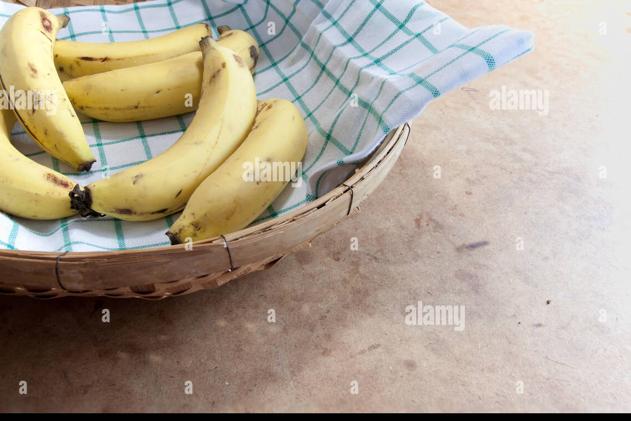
Query: Work out how far the banana @ (153, 85) is from the camera's viewpoint.
Result: It's 0.588 metres away.
Query: Actual length of the banana @ (153, 85), please.
Result: Probably 0.150 metres.
Query: Can the hand, opened 0.02 metres, get around the banana @ (153, 85)? (Y/N)
Result: N.
